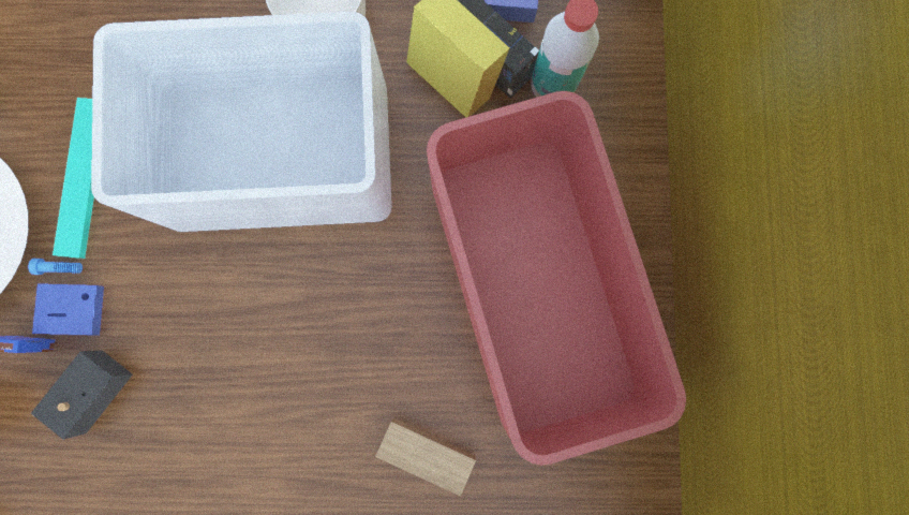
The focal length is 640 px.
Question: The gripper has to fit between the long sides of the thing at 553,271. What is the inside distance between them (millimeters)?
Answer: 148

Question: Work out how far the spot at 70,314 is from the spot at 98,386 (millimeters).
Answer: 97

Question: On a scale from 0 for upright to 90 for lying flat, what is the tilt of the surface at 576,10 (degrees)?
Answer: 90

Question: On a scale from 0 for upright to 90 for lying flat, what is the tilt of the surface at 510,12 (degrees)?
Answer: 1

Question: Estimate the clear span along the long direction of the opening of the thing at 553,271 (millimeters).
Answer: 313

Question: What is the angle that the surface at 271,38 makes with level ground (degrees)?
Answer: 90

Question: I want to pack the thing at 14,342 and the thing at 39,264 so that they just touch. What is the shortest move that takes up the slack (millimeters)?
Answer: 72

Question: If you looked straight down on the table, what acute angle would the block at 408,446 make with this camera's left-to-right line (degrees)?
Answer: 24

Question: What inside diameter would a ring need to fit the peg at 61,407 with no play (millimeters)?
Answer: 8

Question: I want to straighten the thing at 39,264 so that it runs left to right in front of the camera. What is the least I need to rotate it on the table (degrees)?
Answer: 2

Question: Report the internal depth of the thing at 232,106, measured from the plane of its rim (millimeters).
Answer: 149

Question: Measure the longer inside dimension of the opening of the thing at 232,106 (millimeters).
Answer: 247

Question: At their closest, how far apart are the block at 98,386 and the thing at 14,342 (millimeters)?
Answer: 44

